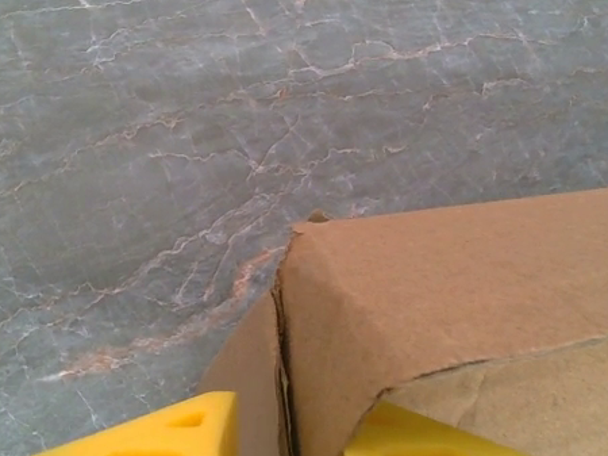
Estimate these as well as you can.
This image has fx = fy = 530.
lateral correction for the cardboard at (539, 324): Right.
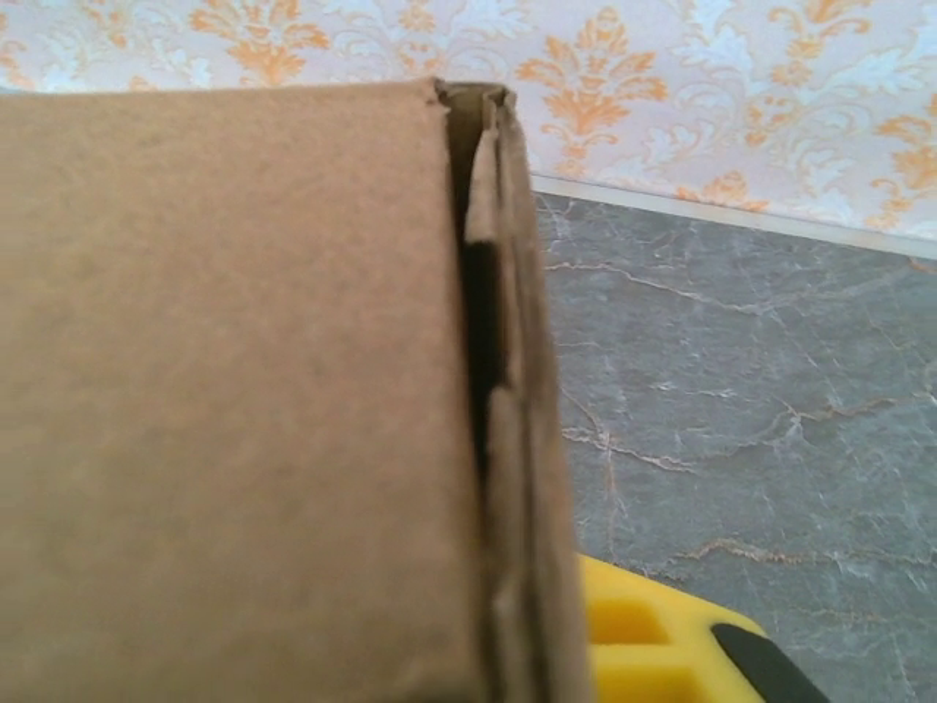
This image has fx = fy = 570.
lateral correction for the wallpaper: Right.
